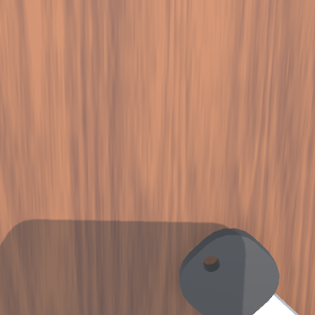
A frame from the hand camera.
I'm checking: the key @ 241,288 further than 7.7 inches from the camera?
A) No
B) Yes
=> A
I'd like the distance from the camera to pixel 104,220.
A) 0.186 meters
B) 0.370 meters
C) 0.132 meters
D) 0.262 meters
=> C
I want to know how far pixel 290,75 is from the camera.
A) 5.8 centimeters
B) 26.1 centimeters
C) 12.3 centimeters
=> C
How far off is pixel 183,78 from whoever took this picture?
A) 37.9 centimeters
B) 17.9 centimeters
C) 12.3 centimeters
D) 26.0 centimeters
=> C
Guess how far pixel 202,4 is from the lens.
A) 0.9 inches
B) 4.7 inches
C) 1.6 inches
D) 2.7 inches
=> B
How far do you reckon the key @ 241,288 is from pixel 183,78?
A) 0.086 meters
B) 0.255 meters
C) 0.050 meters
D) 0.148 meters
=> C
